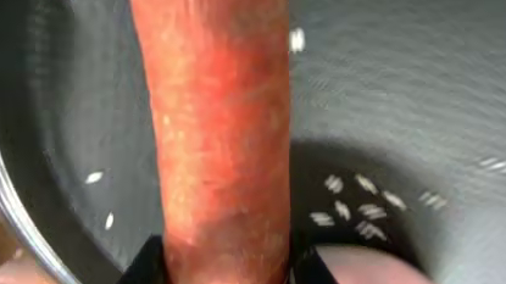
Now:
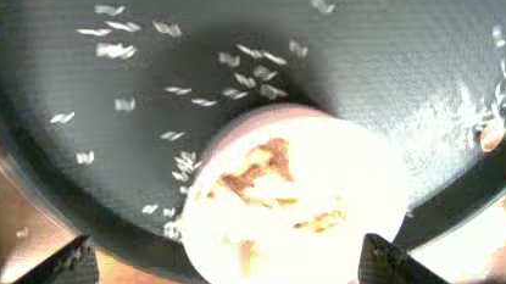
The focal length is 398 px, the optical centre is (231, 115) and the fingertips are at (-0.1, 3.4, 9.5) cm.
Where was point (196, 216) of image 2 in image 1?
out of view
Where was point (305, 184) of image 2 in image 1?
out of view
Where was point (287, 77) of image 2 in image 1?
[397, 222]
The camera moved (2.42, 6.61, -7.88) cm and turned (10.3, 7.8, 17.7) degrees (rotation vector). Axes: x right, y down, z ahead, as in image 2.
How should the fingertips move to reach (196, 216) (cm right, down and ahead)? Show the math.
In image 1: out of view, so can't triangulate
Estimated depth ≈ 21.1 cm
Right of the camera = (x - centre x) × depth / focal length = (196 - 231) × 21.1 / 398 = -1.9 cm
Down from the camera = (y - centre y) × depth / focal length = (216 - 115) × 21.1 / 398 = 5.4 cm
From the fingertips = (right, down, depth) - fingertips = (-1.9, 5.4, 21.1) - (-0.1, 3.4, 9.5) = (-1.8, 2.0, 11.6) cm
Would closing now pinch that exact spot? no
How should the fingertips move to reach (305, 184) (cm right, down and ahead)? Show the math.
In image 1: out of view, so can't triangulate
Estimated depth ≈ 23.0 cm
Right of the camera = (x - centre x) × depth / focal length = (305 - 231) × 23.0 / 398 = 4.3 cm
Down from the camera = (y - centre y) × depth / focal length = (184 - 115) × 23.0 / 398 = 4.0 cm
From the fingertips = (right, down, depth) - fingertips = (4.3, 4.0, 23.0) - (-0.1, 3.4, 9.5) = (4.4, 0.6, 13.5) cm
Would closing now pinch that exact spot? no
